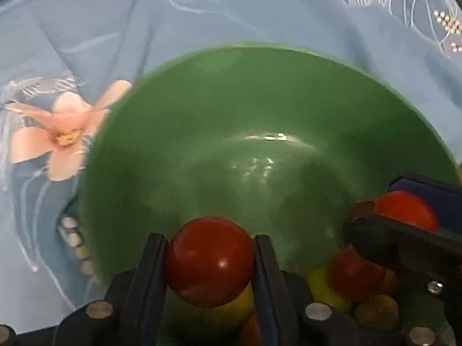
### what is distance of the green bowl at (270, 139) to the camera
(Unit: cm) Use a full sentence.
The range from the camera to the green bowl at (270, 139) is 25.4 centimeters.

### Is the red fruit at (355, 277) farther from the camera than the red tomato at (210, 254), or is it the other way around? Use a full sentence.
Between the red fruit at (355, 277) and the red tomato at (210, 254), the object deeper in the scene is the red fruit.

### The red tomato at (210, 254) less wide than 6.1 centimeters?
Yes.

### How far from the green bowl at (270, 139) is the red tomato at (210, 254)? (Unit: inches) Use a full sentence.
From the red tomato at (210, 254) to the green bowl at (270, 139) it is 6.5 inches.

